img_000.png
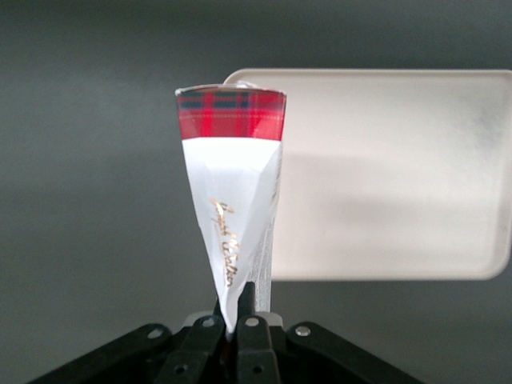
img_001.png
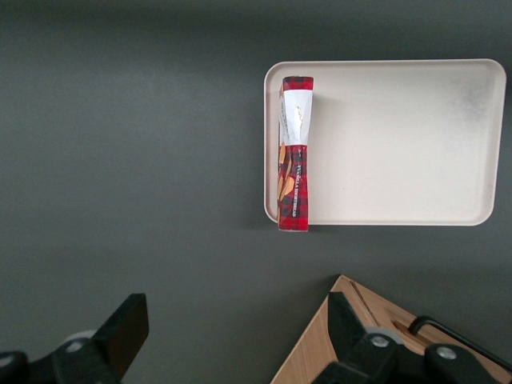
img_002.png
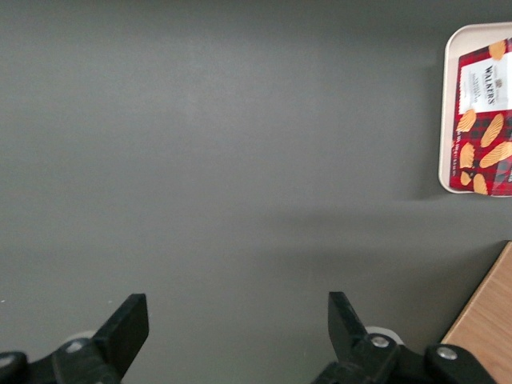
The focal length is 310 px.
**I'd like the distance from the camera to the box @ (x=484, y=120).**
45.7 cm

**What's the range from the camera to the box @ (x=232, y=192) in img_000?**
12.0 cm

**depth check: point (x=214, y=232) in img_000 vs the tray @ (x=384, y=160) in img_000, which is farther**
The tray @ (x=384, y=160) in img_000

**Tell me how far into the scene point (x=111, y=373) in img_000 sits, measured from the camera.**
9.1 cm

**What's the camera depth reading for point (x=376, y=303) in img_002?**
58.1 cm

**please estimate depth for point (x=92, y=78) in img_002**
52.2 cm

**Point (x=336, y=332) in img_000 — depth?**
43.3 cm

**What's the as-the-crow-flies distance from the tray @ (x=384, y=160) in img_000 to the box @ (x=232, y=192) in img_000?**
32.4 cm

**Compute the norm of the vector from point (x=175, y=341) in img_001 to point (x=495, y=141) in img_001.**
65.2 cm

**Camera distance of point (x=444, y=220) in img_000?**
40.5 cm

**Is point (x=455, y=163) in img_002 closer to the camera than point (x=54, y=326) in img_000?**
No

